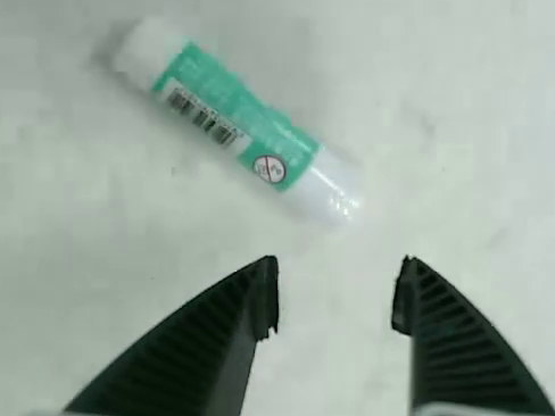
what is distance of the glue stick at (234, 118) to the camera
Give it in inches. 6.0 inches
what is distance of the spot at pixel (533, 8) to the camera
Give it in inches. 6.4 inches
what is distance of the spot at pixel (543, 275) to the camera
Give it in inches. 7.2 inches
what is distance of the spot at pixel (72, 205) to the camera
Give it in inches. 6.4 inches
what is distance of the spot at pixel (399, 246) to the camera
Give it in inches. 6.9 inches
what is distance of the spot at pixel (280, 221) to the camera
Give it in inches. 6.7 inches
